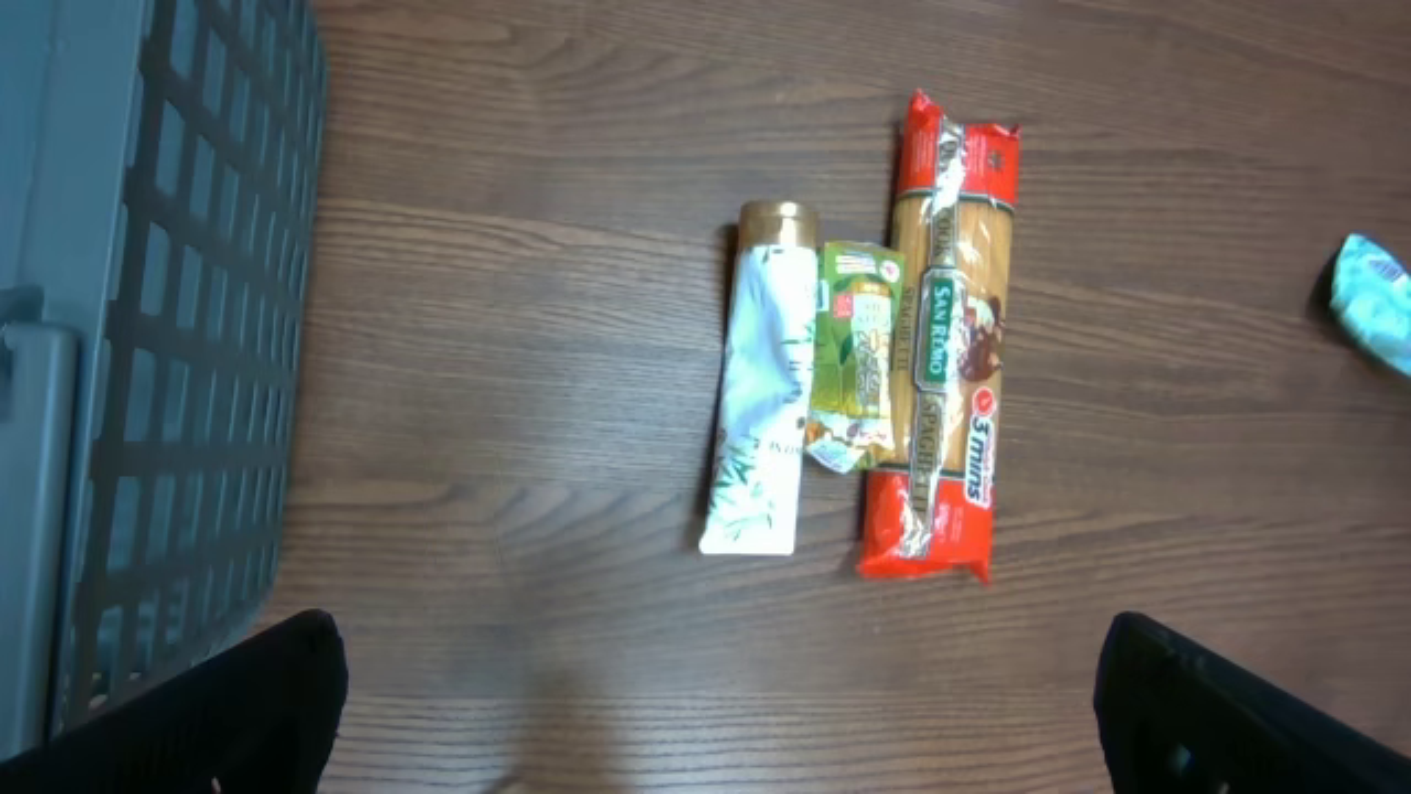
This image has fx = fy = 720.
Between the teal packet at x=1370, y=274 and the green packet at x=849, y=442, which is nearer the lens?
The green packet
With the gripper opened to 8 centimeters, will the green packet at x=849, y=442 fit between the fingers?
Yes
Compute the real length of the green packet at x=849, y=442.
About 14 centimeters
